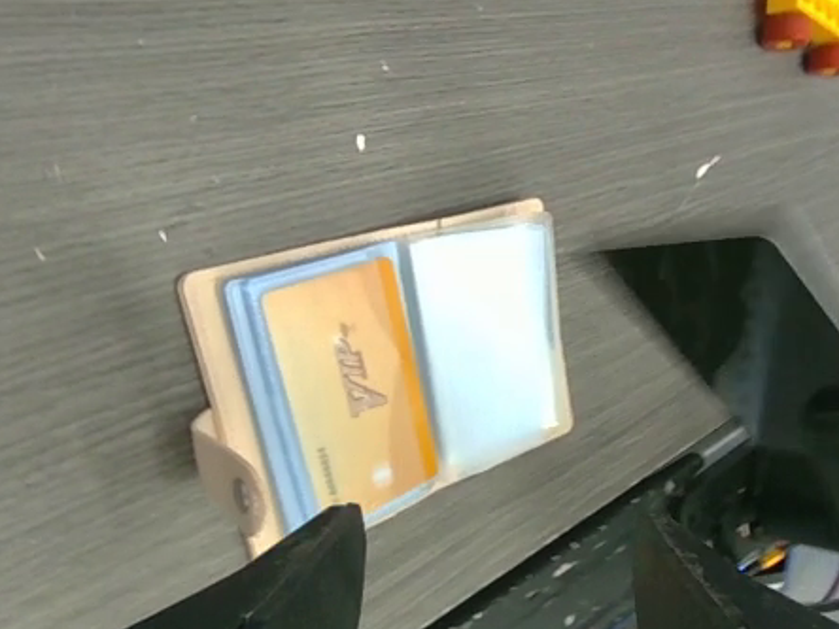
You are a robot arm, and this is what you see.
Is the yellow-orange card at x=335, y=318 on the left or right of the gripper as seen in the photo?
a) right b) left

b

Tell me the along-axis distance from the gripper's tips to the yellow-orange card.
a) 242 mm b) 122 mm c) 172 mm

b

